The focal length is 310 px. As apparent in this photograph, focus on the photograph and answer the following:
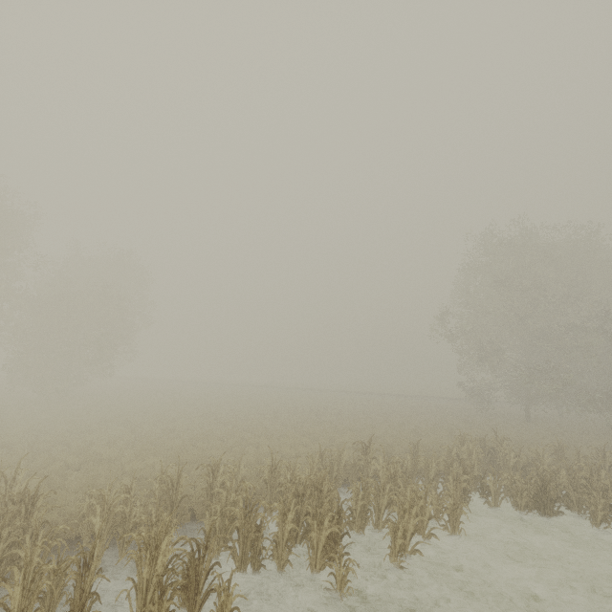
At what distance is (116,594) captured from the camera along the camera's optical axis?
20.9 feet

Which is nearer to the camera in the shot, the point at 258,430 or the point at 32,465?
the point at 32,465

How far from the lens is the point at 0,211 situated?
2406cm

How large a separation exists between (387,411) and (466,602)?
2423cm

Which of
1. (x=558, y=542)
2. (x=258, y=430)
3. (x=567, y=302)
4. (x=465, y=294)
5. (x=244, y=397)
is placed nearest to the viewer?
(x=558, y=542)

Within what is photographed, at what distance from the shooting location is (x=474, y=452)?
42.7 feet

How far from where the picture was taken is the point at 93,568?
5.21 meters

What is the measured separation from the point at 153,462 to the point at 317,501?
8.45 m

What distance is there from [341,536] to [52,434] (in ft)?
54.8

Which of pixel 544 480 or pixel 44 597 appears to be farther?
pixel 544 480

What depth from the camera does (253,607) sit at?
251 inches

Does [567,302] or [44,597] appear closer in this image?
[44,597]

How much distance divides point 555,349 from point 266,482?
2569cm

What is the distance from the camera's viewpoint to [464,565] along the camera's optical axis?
27.5 feet

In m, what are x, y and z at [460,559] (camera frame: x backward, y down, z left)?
(-8.61, 7.14, -4.35)

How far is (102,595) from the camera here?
20.7ft

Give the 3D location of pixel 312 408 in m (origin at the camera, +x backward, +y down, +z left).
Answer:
(-27.31, 9.18, -0.55)

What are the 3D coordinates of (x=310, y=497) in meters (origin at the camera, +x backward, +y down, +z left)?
(-8.48, 5.32, -0.12)

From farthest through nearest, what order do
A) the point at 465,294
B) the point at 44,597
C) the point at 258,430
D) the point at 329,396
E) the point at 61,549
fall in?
the point at 329,396
the point at 465,294
the point at 258,430
the point at 61,549
the point at 44,597

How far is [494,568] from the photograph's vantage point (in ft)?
27.5

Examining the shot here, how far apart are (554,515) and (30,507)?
1545cm
